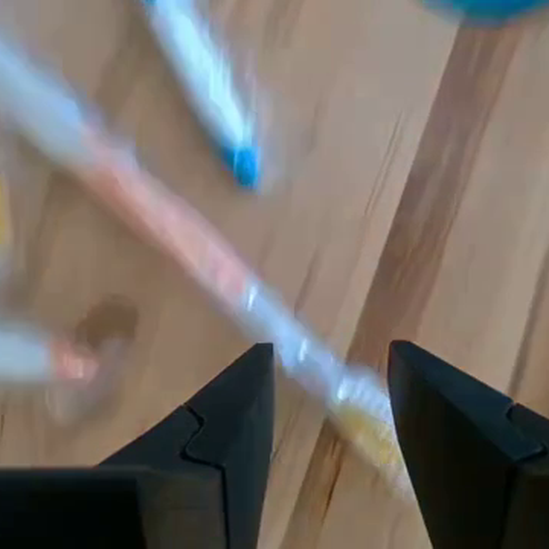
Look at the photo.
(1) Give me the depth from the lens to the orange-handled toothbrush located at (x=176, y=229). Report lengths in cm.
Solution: 14.1 centimetres
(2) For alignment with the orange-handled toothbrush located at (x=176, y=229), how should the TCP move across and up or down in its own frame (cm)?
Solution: 4.4 centimetres left and 1.8 centimetres up
